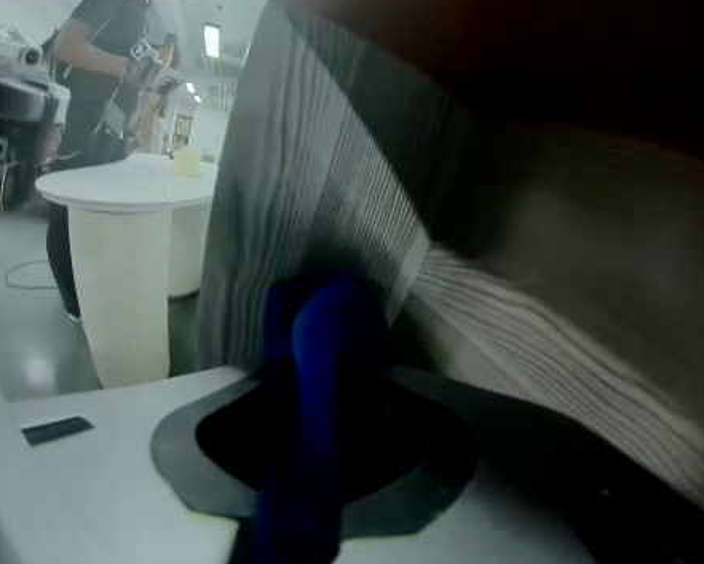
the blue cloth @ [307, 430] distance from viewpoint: 96 mm
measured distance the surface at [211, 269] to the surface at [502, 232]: 145 mm
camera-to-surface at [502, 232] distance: 114 mm
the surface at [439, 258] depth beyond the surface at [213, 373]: 70 mm
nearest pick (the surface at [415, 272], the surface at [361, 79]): the surface at [361, 79]
